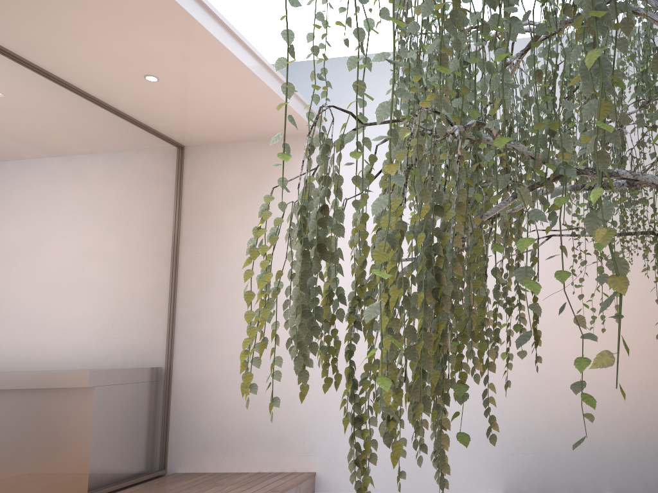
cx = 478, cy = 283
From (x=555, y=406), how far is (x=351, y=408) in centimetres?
142

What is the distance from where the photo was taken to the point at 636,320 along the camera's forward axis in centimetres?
361

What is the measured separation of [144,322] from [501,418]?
2.57m

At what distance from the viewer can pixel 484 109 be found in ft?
5.97

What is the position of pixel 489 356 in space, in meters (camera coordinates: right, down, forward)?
(0.02, 0.14, 1.04)

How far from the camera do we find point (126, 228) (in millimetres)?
3617

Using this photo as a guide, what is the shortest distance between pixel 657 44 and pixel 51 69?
3764 millimetres

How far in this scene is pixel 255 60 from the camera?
3.17 meters

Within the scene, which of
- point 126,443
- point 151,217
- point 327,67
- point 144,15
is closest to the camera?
point 144,15

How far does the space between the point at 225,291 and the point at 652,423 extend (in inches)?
126

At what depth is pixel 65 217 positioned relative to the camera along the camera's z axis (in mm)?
3155

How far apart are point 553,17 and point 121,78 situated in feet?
10.3

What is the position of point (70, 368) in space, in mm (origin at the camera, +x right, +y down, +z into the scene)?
(-2393, 502, 3160)

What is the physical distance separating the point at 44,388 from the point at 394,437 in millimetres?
3170

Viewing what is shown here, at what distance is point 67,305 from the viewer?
316cm

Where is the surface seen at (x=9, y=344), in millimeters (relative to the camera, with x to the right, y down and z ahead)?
(-2446, 319, 2808)

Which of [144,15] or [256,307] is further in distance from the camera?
[256,307]

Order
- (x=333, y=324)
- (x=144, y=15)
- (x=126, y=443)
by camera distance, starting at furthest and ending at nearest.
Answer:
(x=126, y=443)
(x=144, y=15)
(x=333, y=324)

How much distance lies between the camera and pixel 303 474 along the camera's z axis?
12.2ft

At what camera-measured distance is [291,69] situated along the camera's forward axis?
164 inches

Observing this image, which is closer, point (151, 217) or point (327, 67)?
point (151, 217)

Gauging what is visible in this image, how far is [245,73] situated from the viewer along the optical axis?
3157mm
